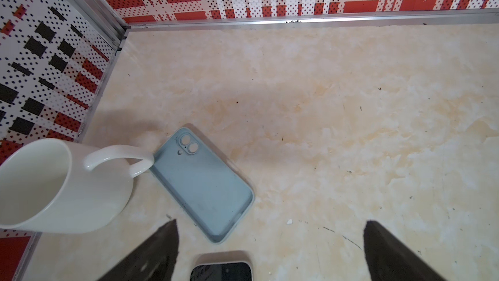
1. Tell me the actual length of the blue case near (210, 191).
around 6.0 inches
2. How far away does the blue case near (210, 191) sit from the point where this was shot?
around 10.2 inches
